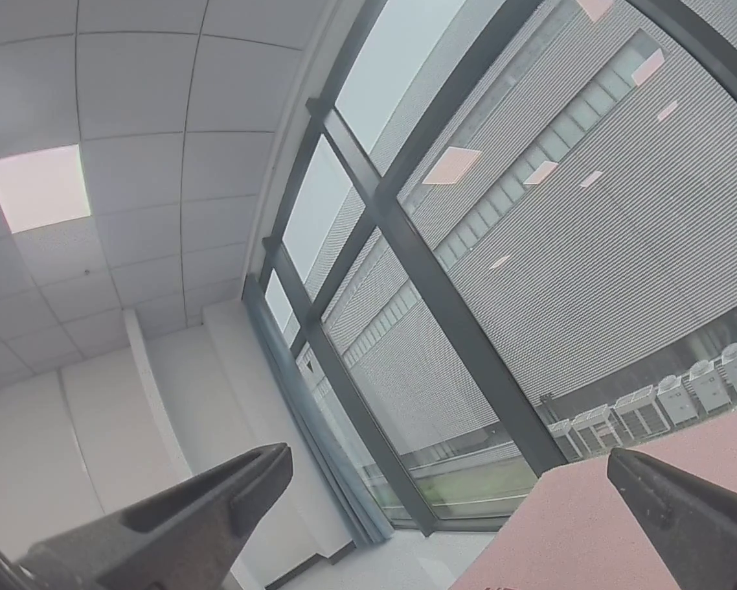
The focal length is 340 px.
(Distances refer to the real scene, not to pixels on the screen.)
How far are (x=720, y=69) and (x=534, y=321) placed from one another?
3.816 ft

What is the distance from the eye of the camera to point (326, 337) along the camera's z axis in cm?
280.0

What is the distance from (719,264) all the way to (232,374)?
364.1 centimetres

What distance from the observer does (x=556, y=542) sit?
1.144 ft

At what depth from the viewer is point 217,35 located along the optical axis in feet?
4.80

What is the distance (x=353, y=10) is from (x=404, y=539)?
12.324ft

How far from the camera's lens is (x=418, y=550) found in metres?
2.13

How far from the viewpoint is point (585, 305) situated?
1118 mm

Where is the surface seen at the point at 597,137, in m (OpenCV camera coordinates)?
(0.774, -0.561, 0.923)

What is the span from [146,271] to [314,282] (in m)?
1.46

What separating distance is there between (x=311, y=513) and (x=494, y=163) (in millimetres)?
3077

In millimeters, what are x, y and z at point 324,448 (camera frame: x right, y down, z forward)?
(-422, 1321, 2841)

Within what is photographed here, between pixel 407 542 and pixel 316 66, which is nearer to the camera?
pixel 316 66

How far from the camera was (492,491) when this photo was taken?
1762mm

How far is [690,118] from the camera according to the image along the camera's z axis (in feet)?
2.15

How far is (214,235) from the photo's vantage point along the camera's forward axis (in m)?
2.75

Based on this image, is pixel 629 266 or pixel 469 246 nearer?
pixel 629 266

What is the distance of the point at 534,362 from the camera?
1369 millimetres

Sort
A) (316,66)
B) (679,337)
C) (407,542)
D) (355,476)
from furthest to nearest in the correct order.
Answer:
1. (355,476)
2. (407,542)
3. (316,66)
4. (679,337)

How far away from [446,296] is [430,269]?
162mm

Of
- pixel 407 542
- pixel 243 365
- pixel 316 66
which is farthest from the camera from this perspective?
pixel 243 365

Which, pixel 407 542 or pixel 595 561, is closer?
pixel 595 561

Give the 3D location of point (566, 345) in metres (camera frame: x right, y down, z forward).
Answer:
(0.808, 0.217, 1.220)
